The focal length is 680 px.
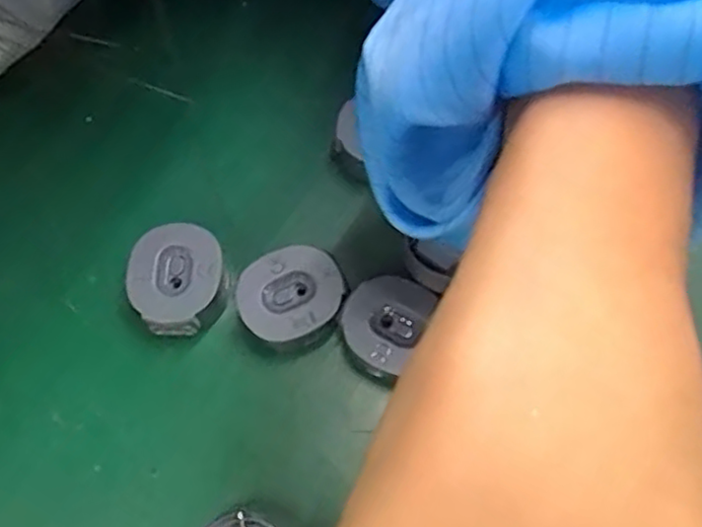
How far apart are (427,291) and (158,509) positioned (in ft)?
0.290

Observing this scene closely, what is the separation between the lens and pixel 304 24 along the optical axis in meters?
0.224

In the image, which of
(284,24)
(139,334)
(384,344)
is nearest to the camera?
(384,344)

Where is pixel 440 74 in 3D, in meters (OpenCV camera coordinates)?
(0.014, -0.029, 0.105)

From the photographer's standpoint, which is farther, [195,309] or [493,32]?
[195,309]

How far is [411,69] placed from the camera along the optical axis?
0.110m

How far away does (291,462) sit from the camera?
0.588 ft

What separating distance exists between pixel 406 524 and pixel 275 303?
0.107 metres

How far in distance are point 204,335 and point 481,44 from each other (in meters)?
0.124

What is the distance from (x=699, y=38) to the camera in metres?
0.089

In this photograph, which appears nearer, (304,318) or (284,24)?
(304,318)

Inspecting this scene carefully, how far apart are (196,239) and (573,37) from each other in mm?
121

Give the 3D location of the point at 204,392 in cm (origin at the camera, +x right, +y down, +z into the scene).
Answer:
(-4.0, 3.5, 18.7)

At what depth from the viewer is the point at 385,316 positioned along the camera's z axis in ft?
0.588

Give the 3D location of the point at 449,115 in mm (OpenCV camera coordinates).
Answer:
(16, -24, 110)

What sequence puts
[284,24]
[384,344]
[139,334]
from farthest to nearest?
[284,24] > [139,334] > [384,344]

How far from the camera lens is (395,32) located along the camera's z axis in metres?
0.117

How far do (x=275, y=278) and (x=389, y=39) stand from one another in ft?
0.271

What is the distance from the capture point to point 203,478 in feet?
0.585

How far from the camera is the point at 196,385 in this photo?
18.8cm

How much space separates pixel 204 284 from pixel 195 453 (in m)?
0.044

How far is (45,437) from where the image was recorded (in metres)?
0.183

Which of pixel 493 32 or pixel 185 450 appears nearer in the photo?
pixel 493 32
